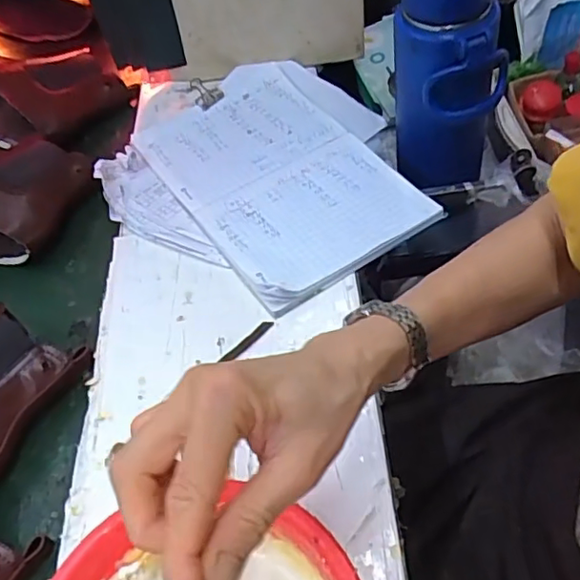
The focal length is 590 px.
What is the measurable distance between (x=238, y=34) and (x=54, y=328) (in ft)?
1.36

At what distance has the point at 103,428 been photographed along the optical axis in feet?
1.58

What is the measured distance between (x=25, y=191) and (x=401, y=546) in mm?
513

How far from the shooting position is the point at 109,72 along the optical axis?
77.4 centimetres

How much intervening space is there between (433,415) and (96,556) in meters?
0.31

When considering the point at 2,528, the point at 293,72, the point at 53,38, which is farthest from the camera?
the point at 53,38

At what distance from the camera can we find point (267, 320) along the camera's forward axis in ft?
1.75

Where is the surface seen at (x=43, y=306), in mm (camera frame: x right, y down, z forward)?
(-250, 17, 597)

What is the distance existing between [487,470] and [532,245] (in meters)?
0.20

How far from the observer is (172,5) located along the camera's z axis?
0.70m

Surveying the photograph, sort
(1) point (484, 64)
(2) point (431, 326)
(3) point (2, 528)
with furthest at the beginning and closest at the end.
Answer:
(1) point (484, 64) → (3) point (2, 528) → (2) point (431, 326)

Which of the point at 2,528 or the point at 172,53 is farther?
the point at 172,53

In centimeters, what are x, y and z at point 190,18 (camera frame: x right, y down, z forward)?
(-11.9, -32.4, 70.3)

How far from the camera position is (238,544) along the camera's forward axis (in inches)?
9.68

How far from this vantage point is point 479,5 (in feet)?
1.73

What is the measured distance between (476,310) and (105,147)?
1.992 feet

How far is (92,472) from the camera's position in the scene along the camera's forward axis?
457 millimetres

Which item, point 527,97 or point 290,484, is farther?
point 527,97

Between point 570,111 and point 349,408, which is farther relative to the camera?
point 570,111

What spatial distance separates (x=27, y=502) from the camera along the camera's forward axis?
488 millimetres

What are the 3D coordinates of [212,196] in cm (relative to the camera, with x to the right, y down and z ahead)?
(-8.2, -9.8, 62.0)

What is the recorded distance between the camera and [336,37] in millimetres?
719

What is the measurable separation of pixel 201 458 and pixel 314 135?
0.49 meters
